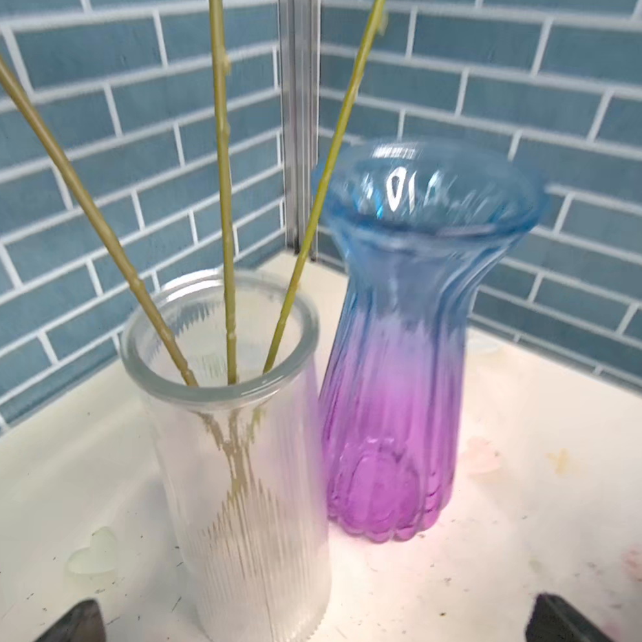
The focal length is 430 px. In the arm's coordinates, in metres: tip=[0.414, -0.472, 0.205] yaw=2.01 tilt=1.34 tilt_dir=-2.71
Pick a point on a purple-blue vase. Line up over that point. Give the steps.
Purple-blue vase: pixel (390, 381)
Spot straight below the gripper: below the picture
Offset right in the picture ≈ 0.042 m
Offset up in the picture ≈ 0.134 m
Picture right, in the arm's axes = (cos(yaw), sin(yaw)) = (cos(2.01), sin(2.01)) = (-0.425, 0.905)
Picture up, in the arm's axes = (-sin(yaw), cos(yaw)) = (-0.905, -0.425)
Move = offset right * picture right + offset up * picture up = 0.042 * (-0.425, 0.905) + 0.134 * (-0.905, -0.425) = (-0.139, -0.019) m
Target = tip + move = (0.414, -0.472) + (-0.139, -0.019) = (0.275, -0.491) m
Distance to move = sqrt((-0.139)^2 + (-0.019)^2) = 0.140 m
Already lined up (within 0.02 m)? 0.140 >= 0.02, so no
